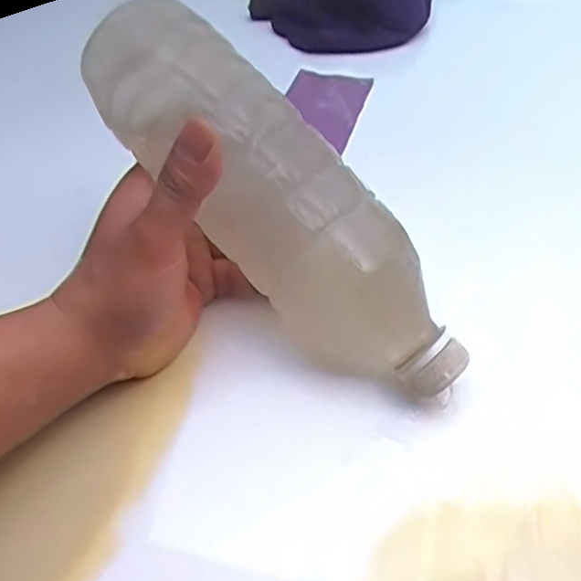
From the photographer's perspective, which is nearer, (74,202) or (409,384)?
(409,384)

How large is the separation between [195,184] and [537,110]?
42.1cm

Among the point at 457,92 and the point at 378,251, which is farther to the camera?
the point at 457,92

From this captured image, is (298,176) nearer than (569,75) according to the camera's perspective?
Yes

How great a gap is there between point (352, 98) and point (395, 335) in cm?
20.9

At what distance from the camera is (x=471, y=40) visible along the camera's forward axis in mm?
522

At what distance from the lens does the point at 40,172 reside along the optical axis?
37.8 centimetres

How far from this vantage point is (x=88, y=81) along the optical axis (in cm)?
30.4

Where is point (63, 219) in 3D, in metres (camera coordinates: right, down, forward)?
(-0.169, -0.053, 0.483)

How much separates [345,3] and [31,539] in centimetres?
39.8

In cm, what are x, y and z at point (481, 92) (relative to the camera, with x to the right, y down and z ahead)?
(16.4, -17.0, 55.2)

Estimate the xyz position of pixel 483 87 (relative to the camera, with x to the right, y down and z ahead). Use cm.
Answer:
(16.5, -17.3, 55.0)

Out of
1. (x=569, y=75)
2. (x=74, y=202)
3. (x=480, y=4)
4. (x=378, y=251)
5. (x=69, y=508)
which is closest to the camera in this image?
(x=378, y=251)

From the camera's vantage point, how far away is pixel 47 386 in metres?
0.287

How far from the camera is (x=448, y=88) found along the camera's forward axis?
0.533 metres

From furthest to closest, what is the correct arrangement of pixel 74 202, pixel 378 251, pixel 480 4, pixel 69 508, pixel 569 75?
pixel 569 75
pixel 480 4
pixel 74 202
pixel 69 508
pixel 378 251

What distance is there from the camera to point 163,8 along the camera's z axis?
0.284 m

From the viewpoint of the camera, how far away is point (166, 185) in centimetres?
28.1

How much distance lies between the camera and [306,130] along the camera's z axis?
0.290m

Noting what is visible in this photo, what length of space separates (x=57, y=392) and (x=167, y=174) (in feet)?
0.360

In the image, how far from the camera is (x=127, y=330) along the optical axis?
11.34 inches

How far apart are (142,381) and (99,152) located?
6.25 inches

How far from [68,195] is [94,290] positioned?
18.5cm
